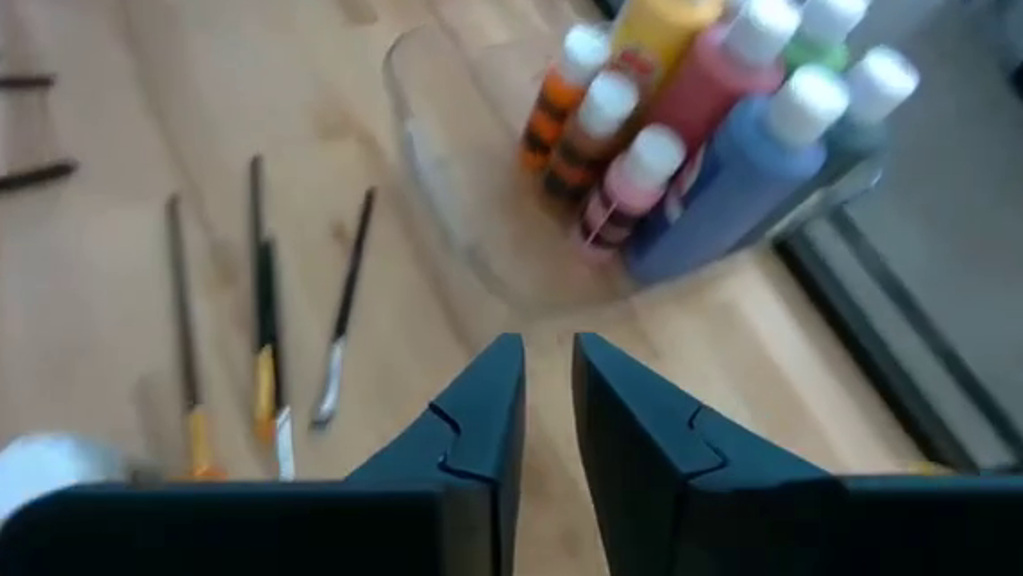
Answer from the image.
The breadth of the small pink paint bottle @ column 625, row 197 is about 1.2 inches.
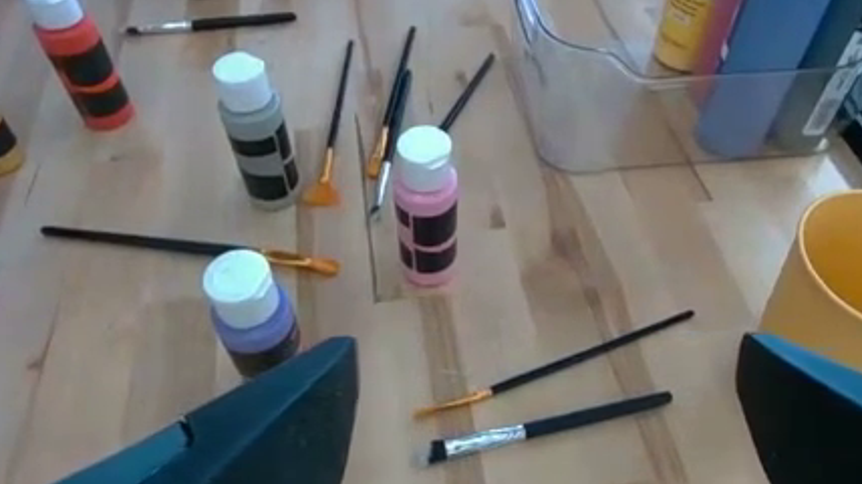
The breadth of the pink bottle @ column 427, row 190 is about 1.2 inches.
